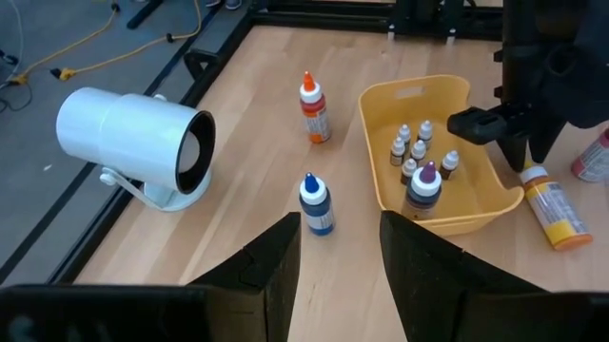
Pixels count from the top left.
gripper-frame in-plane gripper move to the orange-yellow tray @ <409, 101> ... 127 millimeters to the right, then 6 millimeters up
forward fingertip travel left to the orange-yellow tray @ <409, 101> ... 329 millimeters
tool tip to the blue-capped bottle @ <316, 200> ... 213 millimeters
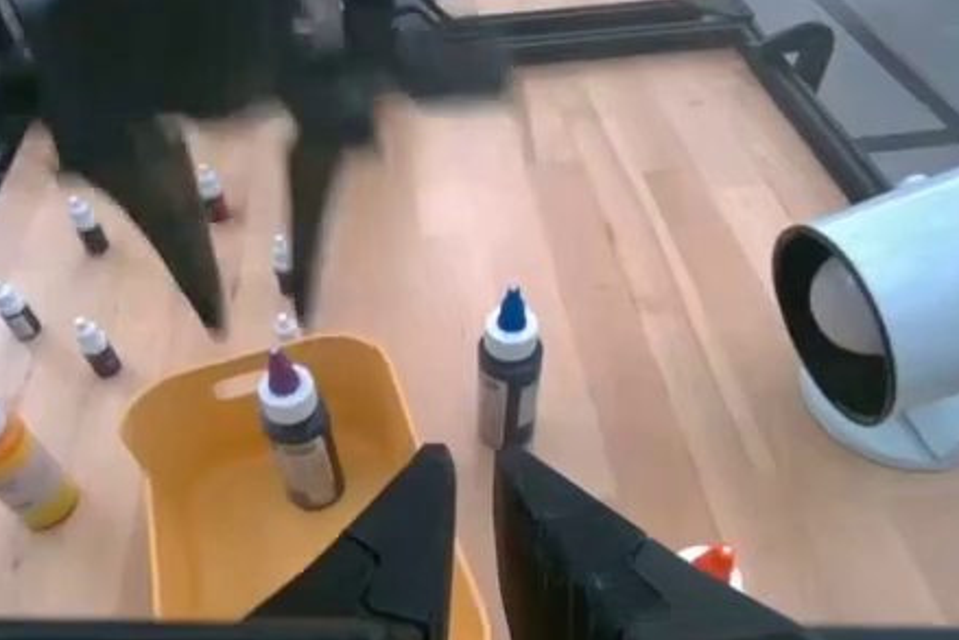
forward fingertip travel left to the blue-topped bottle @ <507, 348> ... 249 millimeters
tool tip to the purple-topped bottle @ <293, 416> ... 245 millimeters
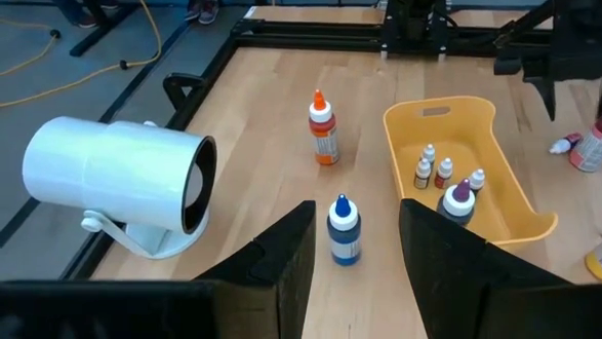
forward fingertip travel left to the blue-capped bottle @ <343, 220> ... 178 millimeters
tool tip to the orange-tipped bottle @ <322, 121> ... 315 millimeters
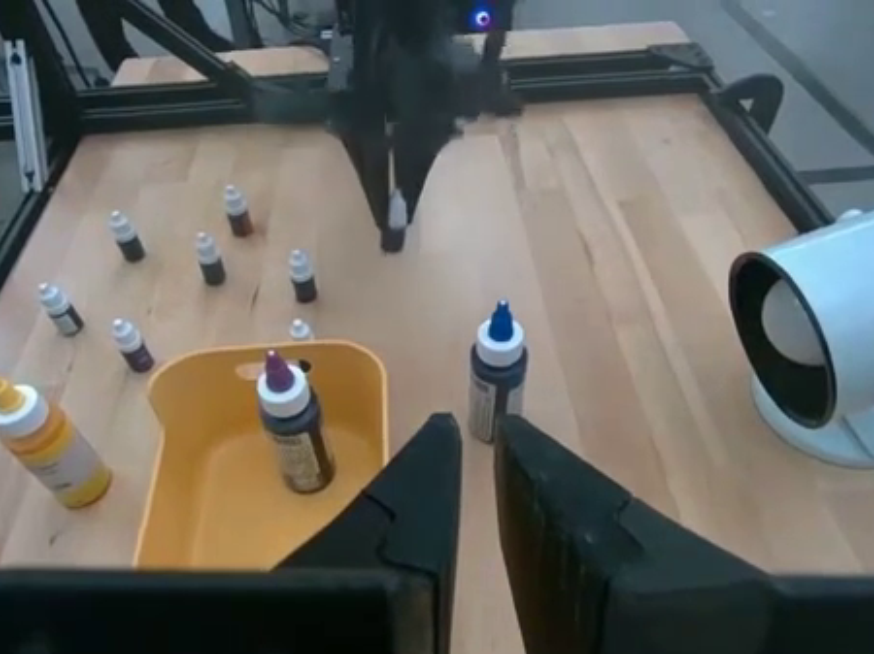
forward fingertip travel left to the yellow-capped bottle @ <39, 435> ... 221 millimeters
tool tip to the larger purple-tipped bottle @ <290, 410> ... 252 millimeters
